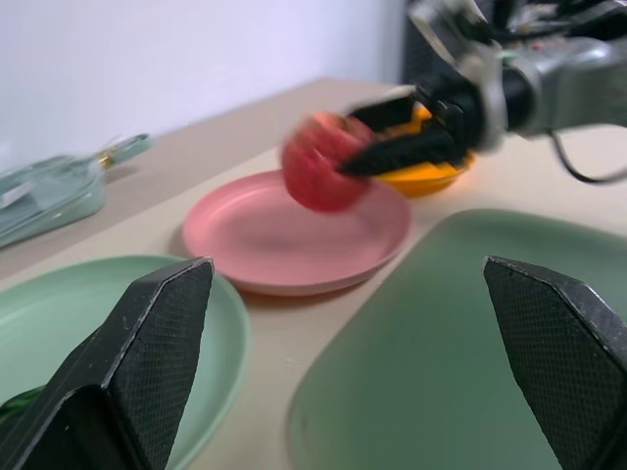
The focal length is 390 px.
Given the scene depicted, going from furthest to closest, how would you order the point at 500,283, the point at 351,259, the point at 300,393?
the point at 351,259
the point at 300,393
the point at 500,283

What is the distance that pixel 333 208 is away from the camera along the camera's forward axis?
0.957 feet

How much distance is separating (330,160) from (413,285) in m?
0.111

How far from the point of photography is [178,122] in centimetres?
63.4

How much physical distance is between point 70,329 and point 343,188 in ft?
0.696

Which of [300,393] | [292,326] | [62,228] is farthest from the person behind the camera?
[62,228]

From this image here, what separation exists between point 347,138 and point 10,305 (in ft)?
0.860

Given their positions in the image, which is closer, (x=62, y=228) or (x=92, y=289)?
(x=92, y=289)

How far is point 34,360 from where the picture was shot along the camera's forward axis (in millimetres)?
238

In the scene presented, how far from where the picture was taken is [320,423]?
0.198 meters

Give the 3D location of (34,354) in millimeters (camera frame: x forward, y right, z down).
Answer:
(242, -177, 75)

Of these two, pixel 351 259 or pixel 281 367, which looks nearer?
pixel 281 367

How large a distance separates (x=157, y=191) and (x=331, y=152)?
261mm

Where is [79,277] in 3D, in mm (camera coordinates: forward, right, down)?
(292, -178, 31)

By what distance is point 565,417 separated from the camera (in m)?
0.070

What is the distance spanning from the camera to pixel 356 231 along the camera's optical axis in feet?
1.135

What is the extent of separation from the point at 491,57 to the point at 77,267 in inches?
13.49

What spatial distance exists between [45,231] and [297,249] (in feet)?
0.839

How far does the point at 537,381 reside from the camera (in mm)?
78

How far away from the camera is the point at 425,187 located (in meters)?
0.405

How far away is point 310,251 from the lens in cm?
32.4

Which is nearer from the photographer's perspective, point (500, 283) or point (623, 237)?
point (500, 283)

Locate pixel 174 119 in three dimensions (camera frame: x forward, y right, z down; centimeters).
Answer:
(62.7, -22.6, -19.1)
